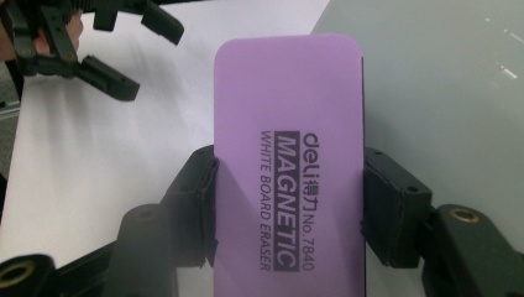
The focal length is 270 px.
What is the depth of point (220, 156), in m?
0.088
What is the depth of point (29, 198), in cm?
21.5
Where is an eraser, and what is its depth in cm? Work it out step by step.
Position in the image: (289, 108)
Endpoints: (220, 165), (362, 165)
Apparent span = 362 - 220 = 142 px
Real span ≈ 4.5 cm
Depth = focal length * real span / apparent span = 270 * 4.5 / 142 = 8.6 cm
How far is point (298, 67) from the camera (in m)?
0.084
